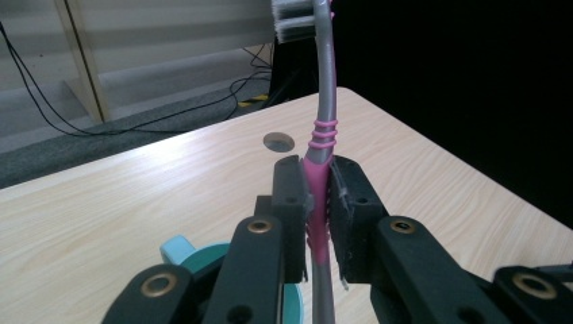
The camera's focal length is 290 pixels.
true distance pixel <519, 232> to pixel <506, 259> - 65 millimetres
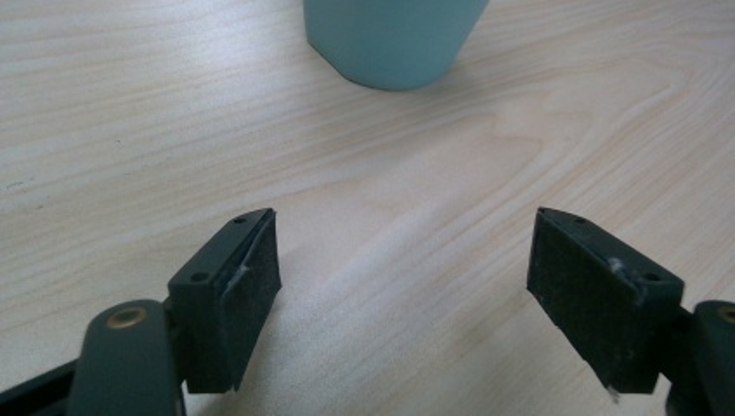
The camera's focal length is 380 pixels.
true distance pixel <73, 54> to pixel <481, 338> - 177 millimetres
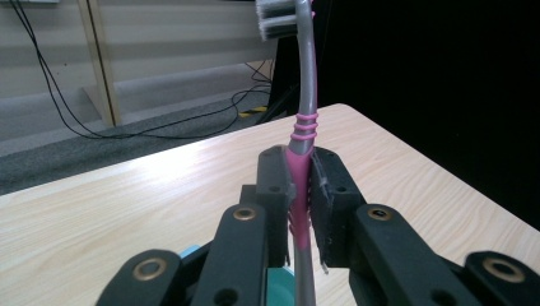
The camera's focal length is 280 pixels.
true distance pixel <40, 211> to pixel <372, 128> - 546 millimetres
